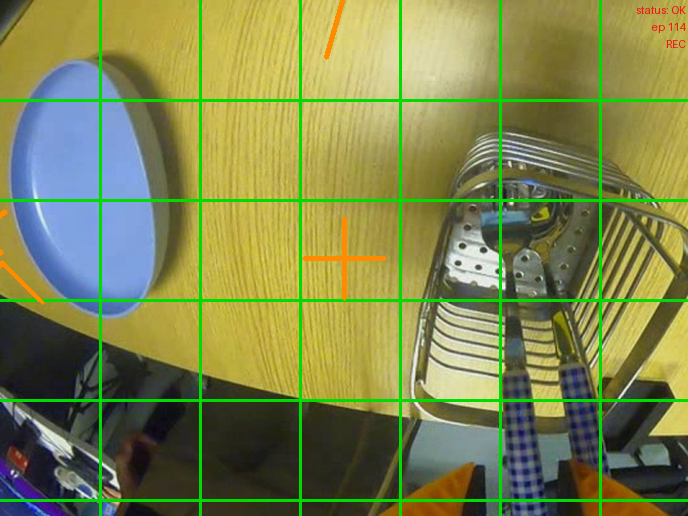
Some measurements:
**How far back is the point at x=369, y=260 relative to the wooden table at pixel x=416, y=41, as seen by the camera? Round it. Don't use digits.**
eight centimetres

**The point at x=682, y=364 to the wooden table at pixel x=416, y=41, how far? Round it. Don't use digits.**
thirty-four centimetres

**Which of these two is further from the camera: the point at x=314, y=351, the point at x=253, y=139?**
the point at x=314, y=351

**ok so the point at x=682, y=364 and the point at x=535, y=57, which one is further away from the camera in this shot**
the point at x=682, y=364

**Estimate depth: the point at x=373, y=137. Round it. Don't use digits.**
twenty-four centimetres

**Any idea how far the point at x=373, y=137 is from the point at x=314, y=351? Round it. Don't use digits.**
twenty centimetres

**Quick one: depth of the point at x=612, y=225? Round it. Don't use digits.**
twenty-one centimetres

